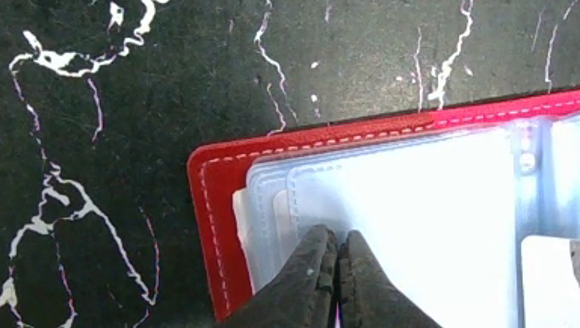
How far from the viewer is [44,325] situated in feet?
0.53

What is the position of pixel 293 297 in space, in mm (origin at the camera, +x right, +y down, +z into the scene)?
(1, 20, 101)

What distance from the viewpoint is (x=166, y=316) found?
16.5 centimetres

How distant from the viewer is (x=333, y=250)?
132 millimetres

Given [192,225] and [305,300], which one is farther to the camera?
[192,225]

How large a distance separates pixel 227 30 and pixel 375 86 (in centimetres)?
3.6

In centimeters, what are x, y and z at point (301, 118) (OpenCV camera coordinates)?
(0.3, -1.0, 15.1)

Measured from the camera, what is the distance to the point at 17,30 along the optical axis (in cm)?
13.7

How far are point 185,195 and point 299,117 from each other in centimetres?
3.2

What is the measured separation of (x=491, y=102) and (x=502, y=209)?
0.087 feet

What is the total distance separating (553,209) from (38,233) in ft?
0.40

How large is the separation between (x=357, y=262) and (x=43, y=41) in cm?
7.9

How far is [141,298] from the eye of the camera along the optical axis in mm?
163

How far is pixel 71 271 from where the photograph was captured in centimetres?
15.8

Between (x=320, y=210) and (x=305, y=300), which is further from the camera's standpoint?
(x=320, y=210)

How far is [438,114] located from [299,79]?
0.113ft

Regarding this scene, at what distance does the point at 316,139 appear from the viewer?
0.15m

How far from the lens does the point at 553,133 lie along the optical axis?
0.501 feet

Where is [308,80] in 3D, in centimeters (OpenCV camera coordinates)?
(0.5, -1.9, 14.8)

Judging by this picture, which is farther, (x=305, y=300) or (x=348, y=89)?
(x=348, y=89)

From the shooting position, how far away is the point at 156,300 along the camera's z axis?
16.3cm
